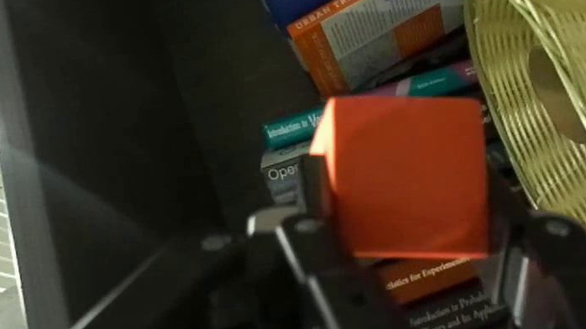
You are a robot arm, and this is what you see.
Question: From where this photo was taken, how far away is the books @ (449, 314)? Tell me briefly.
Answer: About 45.3 centimeters from the camera.

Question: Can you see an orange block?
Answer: Yes.

